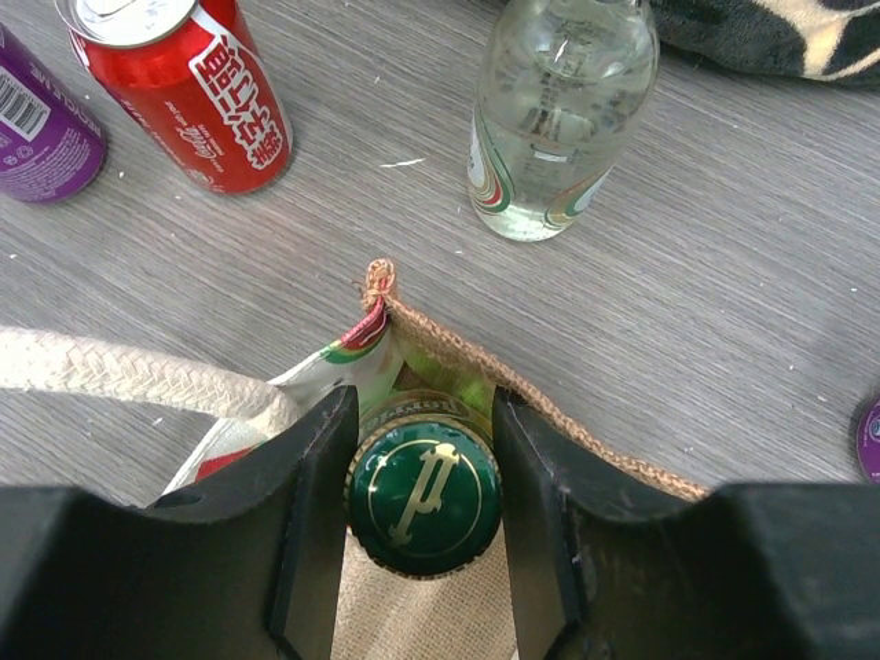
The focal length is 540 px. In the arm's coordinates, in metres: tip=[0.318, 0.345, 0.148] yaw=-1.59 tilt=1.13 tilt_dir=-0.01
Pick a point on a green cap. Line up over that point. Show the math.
Green cap: pixel (422, 488)
Spot straight below the gripper: (424, 400)
Offset right in the picture ≈ 0.000 m
Offset up in the picture ≈ -0.023 m
Picture right, in the arm's axes = (cos(yaw), sin(yaw)) = (cos(-1.59), sin(-1.59)) = (-0.019, -1.000)
Picture up, in the arm's axes = (-sin(yaw), cos(yaw)) = (1.000, -0.019)
Move = offset right × picture right + offset up × picture up = 0.000 × (-0.019, -1.000) + (-0.023) × (1.000, -0.019) = (-0.023, 0.000) m
Target = tip + move = (0.318, 0.345) + (-0.023, 0.000) = (0.295, 0.345) m
Distance to move = √((-0.023)² + 0.000²) = 0.023 m
Lined up to begin with (within 0.02 m)? 0.023 ≥ 0.02, so no
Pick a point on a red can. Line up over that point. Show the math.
Red can: pixel (179, 62)
Spot straight below the gripper: (424, 400)
Offset right in the picture ≈ -0.092 m
Offset up in the picture ≈ 0.128 m
Picture right, in the arm's axes = (cos(yaw), sin(yaw)) = (cos(-1.59), sin(-1.59)) = (-0.019, -1.000)
Picture up, in the arm's axes = (-sin(yaw), cos(yaw)) = (1.000, -0.019)
Move = offset right × picture right + offset up × picture up = -0.092 × (-0.019, -1.000) + 0.128 × (1.000, -0.019) = (0.130, 0.090) m
Target = tip + move = (0.318, 0.345) + (0.130, 0.090) = (0.448, 0.435) m
Distance to move = √(0.130² + 0.090²) = 0.158 m
Lined up to begin with (within 0.02 m)? 0.158 ≥ 0.02, so no
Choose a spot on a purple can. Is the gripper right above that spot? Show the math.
Purple can: pixel (52, 145)
Spot straight below the gripper: (424, 400)
Offset right in the picture ≈ -0.185 m
Offset up in the picture ≈ 0.136 m
Picture right, in the arm's axes = (cos(yaw), sin(yaw)) = (cos(-1.59), sin(-1.59)) = (-0.019, -1.000)
Picture up, in the arm's axes = (-sin(yaw), cos(yaw)) = (1.000, -0.019)
Move = offset right × picture right + offset up × picture up = -0.185 × (-0.019, -1.000) + 0.136 × (1.000, -0.019) = (0.140, 0.182) m
Target = tip + move = (0.318, 0.345) + (0.140, 0.182) = (0.458, 0.527) m
Distance to move = √(0.140² + 0.182²) = 0.230 m
Lined up (within 0.02 m)? 0.230 ≥ 0.02, so no
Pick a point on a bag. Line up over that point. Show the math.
Bag: pixel (392, 618)
Spot straight below the gripper: (424, 400)
Offset right in the picture ≈ -0.017 m
Offset up in the picture ≈ -0.083 m
Picture right, in the arm's axes = (cos(yaw), sin(yaw)) = (cos(-1.59), sin(-1.59)) = (-0.019, -1.000)
Picture up, in the arm's axes = (-sin(yaw), cos(yaw)) = (1.000, -0.019)
Move = offset right × picture right + offset up × picture up = -0.017 × (-0.019, -1.000) + (-0.083) × (1.000, -0.019) = (-0.083, 0.019) m
Target = tip + move = (0.318, 0.345) + (-0.083, 0.019) = (0.235, 0.364) m
Distance to move = √((-0.083)² + 0.019²) = 0.085 m
Lined up to begin with (within 0.02 m)? 0.085 ≥ 0.02, so no
